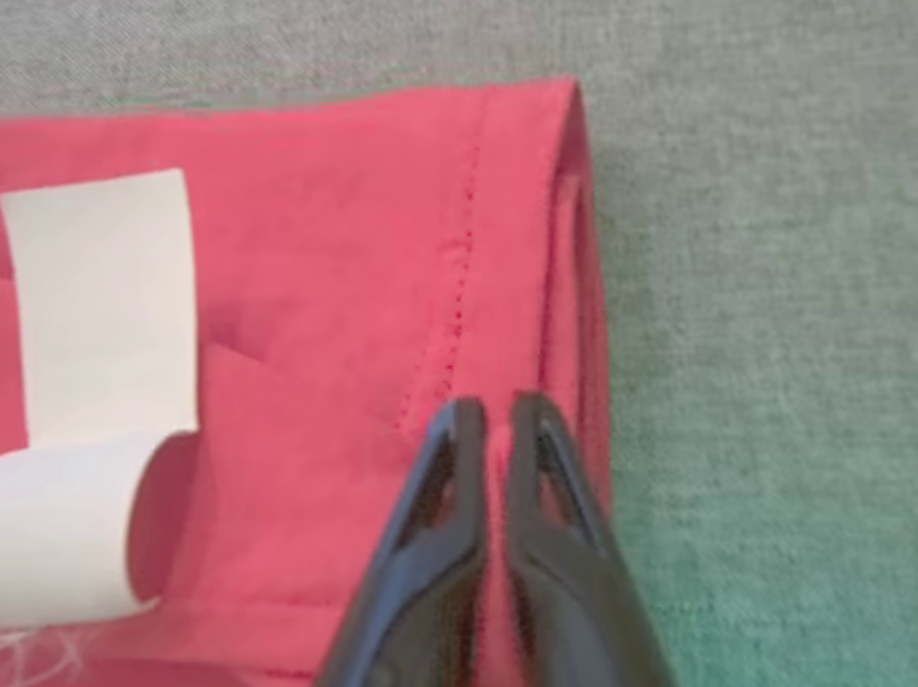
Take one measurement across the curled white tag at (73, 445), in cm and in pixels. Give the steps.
Real size: about 6.0 cm
Endpoints: (40, 628), (124, 176)
Size in pixels = sqrt((124 - 40)^2 + (628 - 176)^2) = 460 px
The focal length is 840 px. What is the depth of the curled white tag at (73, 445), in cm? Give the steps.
Distance from the camera = focal length * real size / size in pixels = 840 * 6.0 / 460 = 11.0 cm
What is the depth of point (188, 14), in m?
0.168
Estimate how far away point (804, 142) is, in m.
0.135
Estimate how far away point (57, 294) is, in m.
0.117
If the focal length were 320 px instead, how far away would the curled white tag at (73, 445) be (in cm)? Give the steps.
Distance from the camera = focal length * real size / size in pixels = 320 * 6.0 / 460 = 4.2 cm
